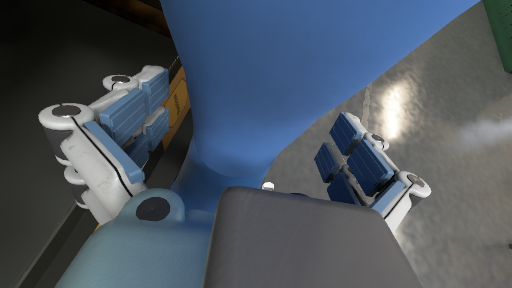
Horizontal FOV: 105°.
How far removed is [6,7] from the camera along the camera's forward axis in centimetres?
19.6

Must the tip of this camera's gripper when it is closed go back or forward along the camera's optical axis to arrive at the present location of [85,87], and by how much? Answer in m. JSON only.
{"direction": "forward", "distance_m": 0.035}

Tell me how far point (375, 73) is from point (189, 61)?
57 mm

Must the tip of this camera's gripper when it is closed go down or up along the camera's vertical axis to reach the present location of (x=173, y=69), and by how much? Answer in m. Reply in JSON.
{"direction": "up", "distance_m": 0.064}

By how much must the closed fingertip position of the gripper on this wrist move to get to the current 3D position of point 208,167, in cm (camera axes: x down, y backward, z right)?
(3.5, -0.3, -3.4)

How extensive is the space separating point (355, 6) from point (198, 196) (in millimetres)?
170

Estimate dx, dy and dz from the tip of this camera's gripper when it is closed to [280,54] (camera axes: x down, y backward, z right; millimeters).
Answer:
(-2, 105, 8)

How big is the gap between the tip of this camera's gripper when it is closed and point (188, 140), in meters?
0.192

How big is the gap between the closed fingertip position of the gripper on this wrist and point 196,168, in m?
0.063

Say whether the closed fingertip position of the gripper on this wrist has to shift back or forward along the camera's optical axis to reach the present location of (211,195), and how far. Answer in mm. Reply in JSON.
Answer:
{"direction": "forward", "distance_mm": 20}

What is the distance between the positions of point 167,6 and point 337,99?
0.184 ft

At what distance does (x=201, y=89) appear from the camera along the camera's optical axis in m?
0.079

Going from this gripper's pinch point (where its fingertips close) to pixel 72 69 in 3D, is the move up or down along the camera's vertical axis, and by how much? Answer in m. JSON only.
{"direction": "up", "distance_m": 0.053}

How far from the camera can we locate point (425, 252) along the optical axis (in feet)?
3.788

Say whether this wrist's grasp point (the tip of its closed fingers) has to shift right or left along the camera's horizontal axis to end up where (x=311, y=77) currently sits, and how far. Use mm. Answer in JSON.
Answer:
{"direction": "right", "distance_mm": 17}

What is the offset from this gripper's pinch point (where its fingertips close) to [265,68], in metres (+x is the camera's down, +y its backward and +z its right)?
(-0.002, 0.099, 0.005)

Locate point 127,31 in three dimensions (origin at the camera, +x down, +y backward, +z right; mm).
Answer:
(-123, -217, -140)

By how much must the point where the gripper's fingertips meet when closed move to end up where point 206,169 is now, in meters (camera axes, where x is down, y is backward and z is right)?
(0.037, -0.007, -0.036)

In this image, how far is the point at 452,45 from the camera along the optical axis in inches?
83.08

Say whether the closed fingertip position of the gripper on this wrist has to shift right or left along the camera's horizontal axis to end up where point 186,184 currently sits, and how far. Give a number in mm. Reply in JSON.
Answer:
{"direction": "left", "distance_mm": 60}
